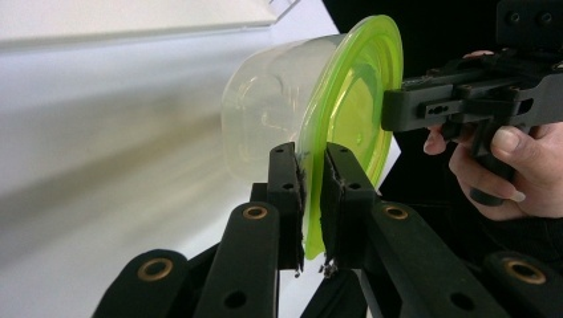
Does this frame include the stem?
No.
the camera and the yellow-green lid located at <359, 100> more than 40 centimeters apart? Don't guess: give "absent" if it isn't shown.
No.
